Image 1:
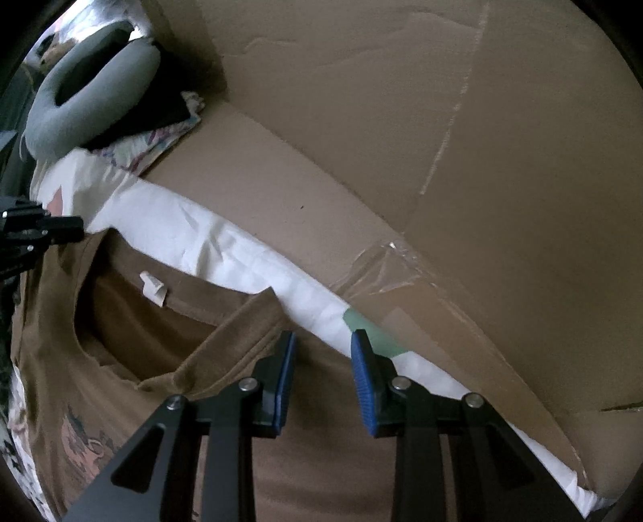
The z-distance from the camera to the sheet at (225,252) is 19.6cm.
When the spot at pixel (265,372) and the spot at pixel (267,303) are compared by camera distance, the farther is the spot at pixel (267,303).
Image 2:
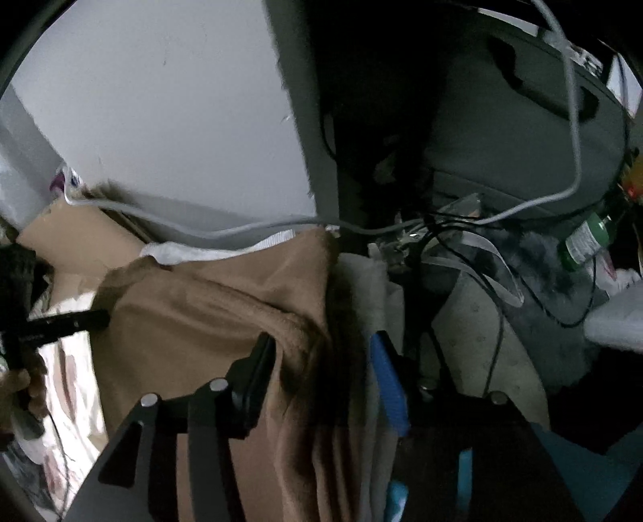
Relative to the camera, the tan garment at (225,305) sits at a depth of 13.8cm.
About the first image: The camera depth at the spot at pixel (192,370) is 12.5cm.
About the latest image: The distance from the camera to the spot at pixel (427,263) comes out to 28.0cm.
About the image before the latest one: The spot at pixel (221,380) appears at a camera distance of 13.0cm.
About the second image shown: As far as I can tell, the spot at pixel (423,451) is 5.1cm from the camera.
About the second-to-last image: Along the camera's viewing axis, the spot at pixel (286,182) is 25.4cm out.
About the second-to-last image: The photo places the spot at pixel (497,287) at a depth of 14.5cm.
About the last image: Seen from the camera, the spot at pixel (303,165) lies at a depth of 17.8cm.
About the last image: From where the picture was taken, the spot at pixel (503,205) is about 27.6cm away.
